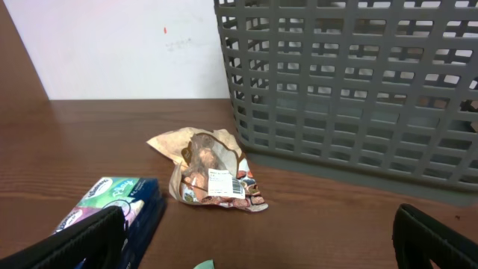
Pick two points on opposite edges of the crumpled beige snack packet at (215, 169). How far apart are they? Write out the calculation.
Physical size: about 12.5 cm
Endpoints: (169, 192), (244, 156)
Size in pixels = sqrt((244 - 169)^2 + (192 - 156)^2) = 83 px
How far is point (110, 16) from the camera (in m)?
0.542
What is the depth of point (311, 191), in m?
0.337
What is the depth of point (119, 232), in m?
0.086
